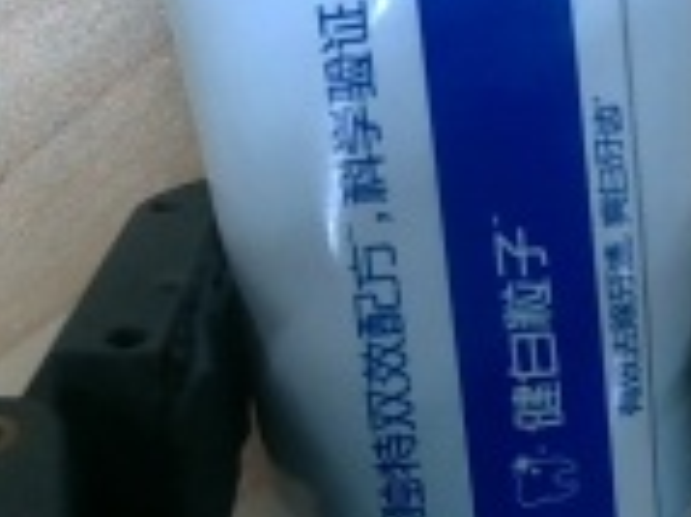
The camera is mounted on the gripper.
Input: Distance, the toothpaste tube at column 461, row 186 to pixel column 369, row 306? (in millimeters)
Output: around 11 millimeters
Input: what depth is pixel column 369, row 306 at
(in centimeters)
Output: around 7.4 centimeters
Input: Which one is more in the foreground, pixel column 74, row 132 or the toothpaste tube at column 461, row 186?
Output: the toothpaste tube at column 461, row 186
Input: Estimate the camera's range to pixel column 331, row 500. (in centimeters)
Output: around 7.9 centimeters
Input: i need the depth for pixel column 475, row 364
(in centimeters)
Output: around 7.3 centimeters
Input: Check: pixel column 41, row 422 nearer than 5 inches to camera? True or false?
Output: true
